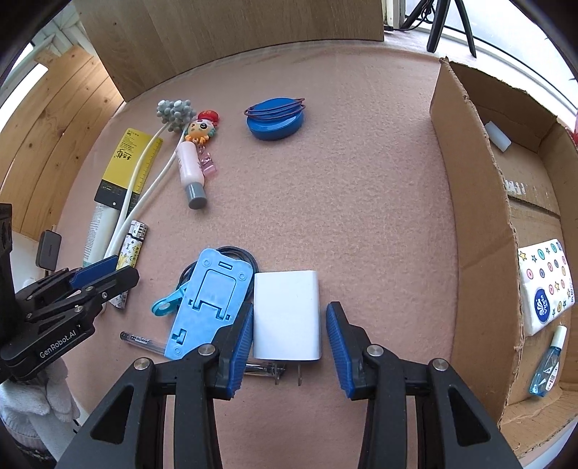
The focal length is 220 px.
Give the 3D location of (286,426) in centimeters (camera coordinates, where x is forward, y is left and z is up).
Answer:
(10.7, 0.2, -11.1)

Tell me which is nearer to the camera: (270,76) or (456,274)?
(456,274)

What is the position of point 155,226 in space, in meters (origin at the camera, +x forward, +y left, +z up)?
(0.174, 0.121, 0.021)

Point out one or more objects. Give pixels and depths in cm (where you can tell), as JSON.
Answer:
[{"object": "white plug charger", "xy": [286, 316], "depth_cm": 10.7}, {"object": "pen", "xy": [143, 341], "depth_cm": 13.7}, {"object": "tissue pack", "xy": [547, 285]}, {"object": "small spray bottle", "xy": [549, 364]}, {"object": "light blue phone stand", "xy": [206, 303], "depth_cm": 12.5}, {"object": "open cardboard box", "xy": [470, 231], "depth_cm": 9.6}]

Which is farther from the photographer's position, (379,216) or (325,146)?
(325,146)

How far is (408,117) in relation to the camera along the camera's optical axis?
0.499ft

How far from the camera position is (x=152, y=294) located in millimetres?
154

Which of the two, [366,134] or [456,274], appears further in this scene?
[366,134]

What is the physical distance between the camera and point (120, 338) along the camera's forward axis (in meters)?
0.150

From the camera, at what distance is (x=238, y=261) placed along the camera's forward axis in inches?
5.40

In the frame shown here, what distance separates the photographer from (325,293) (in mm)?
128

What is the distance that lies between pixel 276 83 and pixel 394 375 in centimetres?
27.3

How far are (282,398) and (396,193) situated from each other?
0.499 ft

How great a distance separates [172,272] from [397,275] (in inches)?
6.23

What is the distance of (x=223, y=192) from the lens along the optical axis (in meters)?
0.166

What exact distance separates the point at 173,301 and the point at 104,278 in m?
0.064

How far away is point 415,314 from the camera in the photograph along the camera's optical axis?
112mm

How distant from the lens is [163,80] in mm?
297
